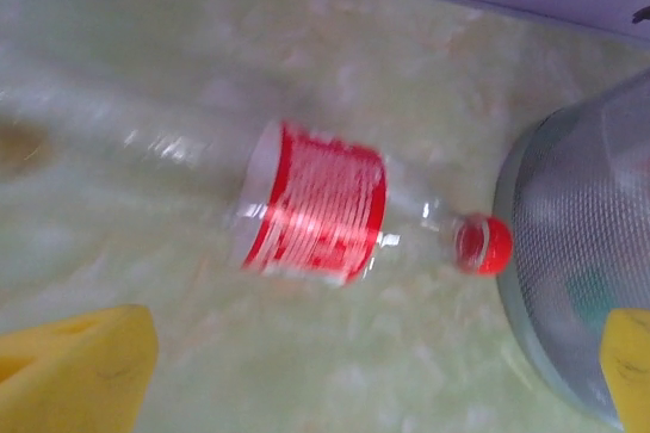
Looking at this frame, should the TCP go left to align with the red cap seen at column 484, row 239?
no

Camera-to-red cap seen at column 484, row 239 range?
227 mm

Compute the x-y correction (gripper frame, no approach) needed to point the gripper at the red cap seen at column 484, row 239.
51 mm right and 74 mm down

